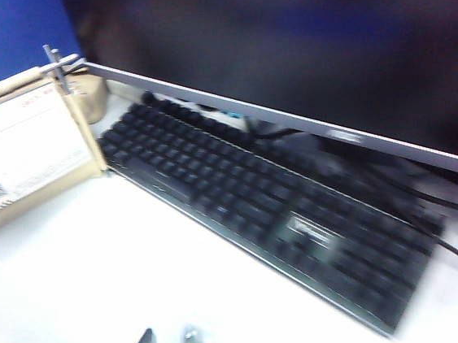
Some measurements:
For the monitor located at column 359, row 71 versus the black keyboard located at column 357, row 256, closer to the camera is the monitor.
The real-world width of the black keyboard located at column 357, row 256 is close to 4 in.
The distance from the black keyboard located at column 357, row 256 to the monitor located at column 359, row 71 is 7 in.
